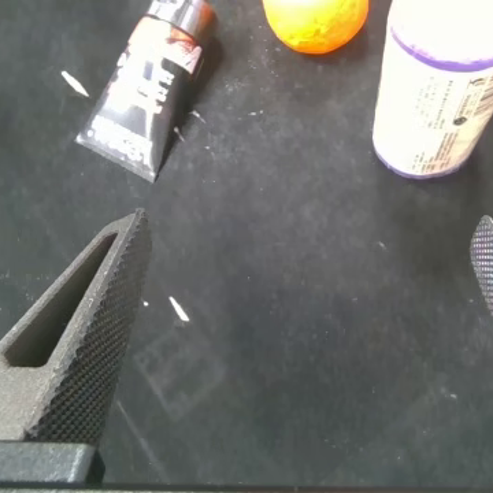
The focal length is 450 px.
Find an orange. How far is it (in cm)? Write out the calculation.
Pixel: (315, 25)
Edges: (271, 27), (360, 27)
Size in the image = 360 − 271 = 89 px
True size ≈ 6.1 cm
Distance from the camera = focal length × true size ÷ size in the image = 450 × 6.1 ÷ 89 = 30.8 cm
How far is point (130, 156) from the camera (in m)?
0.321
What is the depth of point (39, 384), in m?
0.076
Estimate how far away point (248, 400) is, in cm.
26.5
